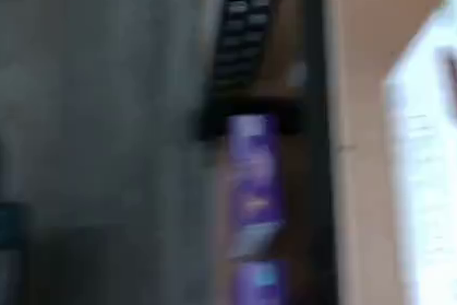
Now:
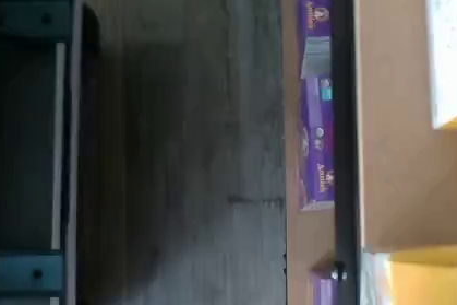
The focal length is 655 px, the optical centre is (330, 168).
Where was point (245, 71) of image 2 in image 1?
[173, 250]
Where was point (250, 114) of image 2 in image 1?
[176, 293]
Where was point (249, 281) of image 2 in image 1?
out of view
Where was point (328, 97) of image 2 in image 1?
[267, 284]
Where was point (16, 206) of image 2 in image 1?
out of view
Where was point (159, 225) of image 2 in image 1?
out of view
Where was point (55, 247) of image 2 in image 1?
out of view
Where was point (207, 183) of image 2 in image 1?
out of view
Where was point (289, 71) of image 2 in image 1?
[219, 251]
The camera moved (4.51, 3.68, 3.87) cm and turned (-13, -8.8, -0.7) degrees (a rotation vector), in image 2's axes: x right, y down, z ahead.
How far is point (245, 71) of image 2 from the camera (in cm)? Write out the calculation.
Same point in image 1: (173, 250)
Lens distortion: small
Corrected for the turn = (173, 250) rotated by (13, 8.8, 0.7) degrees = (277, 99)
Parallax in x = 277 − 245 = 32 px
Pixels from centre = 277 − 330 = -53 px
Depth = (focal length × move right − pixels from centre × move ahead) / parallax = (655 × 4.51 − (-53) × 3.87) / 32 = (2954.05 − (-205.11)) / 32 = 3159.16 / 32 = 98.7 cm
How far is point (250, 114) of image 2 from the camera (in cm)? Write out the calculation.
Same point in image 1: (176, 293)
Lens distortion: small
Corrected for the turn = (176, 293) rotated by (13, 8.8, 0.7) degrees = (281, 140)
Parallax in x = 281 − 250 = 31 px
Pixels from centre = 281 − 330 = -49 px
Depth = (focal length × move right − pixels from centre × move ahead) / parallax = (655 × 4.51 − (-49) × 3.87) / 31 = (2954.05 − (-189.63)) / 31 = 3143.68 / 31 = 101.4 cm
